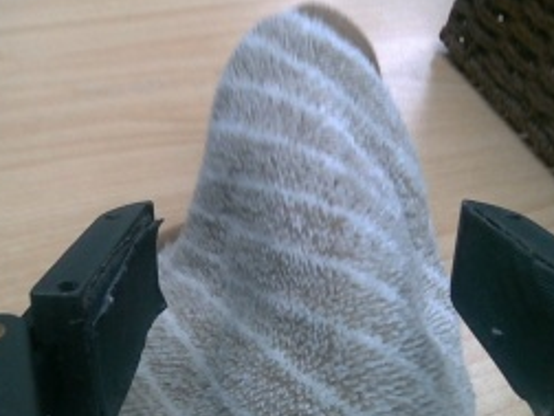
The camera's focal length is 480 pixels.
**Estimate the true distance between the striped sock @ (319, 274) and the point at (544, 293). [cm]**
5.9 centimetres or so.

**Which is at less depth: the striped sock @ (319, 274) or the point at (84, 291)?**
The point at (84, 291) is closest.

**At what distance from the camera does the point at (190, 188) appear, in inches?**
It's 8.3 inches away.

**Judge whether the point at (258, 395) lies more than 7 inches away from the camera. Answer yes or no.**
No.

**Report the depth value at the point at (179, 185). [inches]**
Estimated at 8.3 inches.

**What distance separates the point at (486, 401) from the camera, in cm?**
Around 16.3 centimetres.

